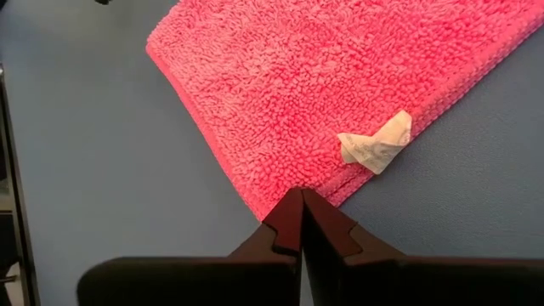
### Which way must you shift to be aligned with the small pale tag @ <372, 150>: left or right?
From what I can see, right.

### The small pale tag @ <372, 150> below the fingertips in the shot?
No.

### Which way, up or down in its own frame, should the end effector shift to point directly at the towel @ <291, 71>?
It's up.

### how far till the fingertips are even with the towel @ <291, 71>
Still 1.3 inches.

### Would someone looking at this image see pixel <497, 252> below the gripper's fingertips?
Yes.

